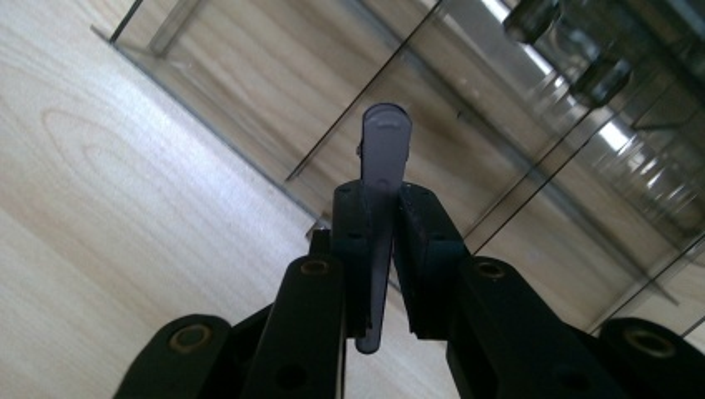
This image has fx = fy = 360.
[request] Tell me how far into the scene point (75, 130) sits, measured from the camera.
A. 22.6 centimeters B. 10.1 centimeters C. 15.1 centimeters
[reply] C
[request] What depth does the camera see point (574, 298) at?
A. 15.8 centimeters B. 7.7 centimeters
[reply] A
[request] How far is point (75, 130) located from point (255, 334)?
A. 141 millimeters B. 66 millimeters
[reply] A
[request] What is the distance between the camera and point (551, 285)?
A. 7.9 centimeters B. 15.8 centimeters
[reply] B
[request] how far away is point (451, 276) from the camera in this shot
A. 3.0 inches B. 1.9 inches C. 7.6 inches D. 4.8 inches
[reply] A
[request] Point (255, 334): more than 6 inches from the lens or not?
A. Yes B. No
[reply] B
